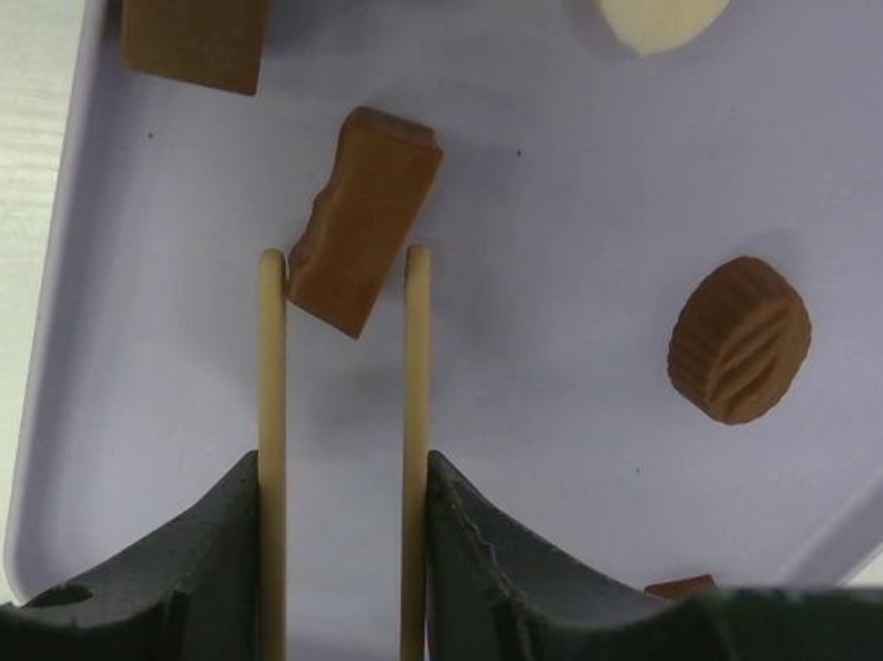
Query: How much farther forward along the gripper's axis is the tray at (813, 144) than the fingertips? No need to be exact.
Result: 4 cm
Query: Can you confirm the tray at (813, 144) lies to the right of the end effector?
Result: yes
